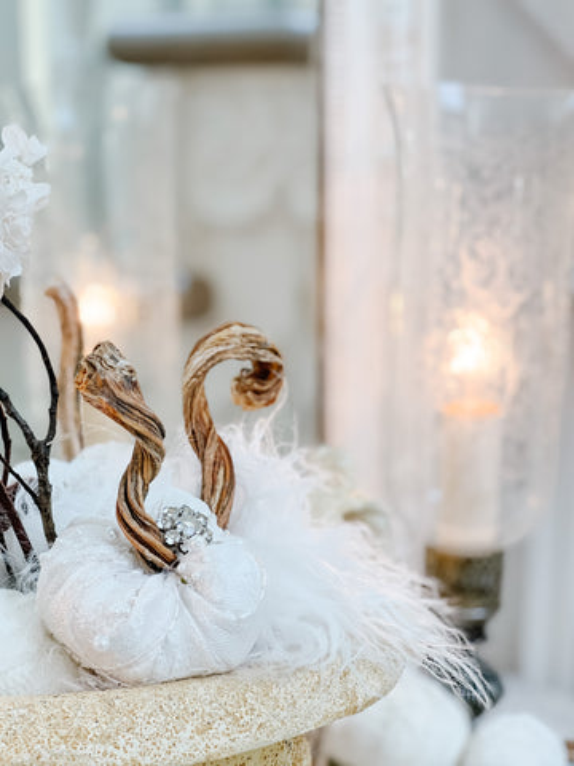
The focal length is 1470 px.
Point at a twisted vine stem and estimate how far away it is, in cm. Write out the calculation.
Position in the image: (147, 452)
Endpoints: (104, 343), (160, 568)
Size in pixels = √((160 - 104)² + (568 - 343)²) = 232 px
Physical size ≈ 10.8 cm
Depth = focal length × physical size / size in pixels = 1470 × 10.8 / 232 = 68.4 cm
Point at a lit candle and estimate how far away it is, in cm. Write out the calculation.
Position in the image: (471, 442)
Endpoints: (467, 551), (474, 315)
Size in pixels = √((474 - 467)² + (551 - 315)²) = 236 px
Physical size ≈ 17.7 cm
Depth = focal length × physical size / size in pixels = 1470 × 17.7 / 236 = 110.2 cm
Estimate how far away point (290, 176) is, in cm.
146.8
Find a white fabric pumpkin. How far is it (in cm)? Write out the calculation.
Position in the image: (150, 602)
Endpoints: (37, 592), (259, 612)
Size in pixels = √((259 - 37)² + (612 - 592)²) = 223 px
Physical size ≈ 10.3 cm
Depth = focal length × physical size / size in pixels = 1470 × 10.3 / 223 = 67.9 cm
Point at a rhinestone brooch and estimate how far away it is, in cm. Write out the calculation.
Position in the image: (184, 527)
Endpoints: (158, 522), (212, 535)
Size in pixels = √((212 - 158)² + (535 - 522)²) = 56 px
Physical size ≈ 2.7 cm
Depth = focal length × physical size / size in pixels = 1470 × 2.7 / 56 = 70.9 cm
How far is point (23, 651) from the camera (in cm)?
68.5
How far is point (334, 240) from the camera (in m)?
1.320
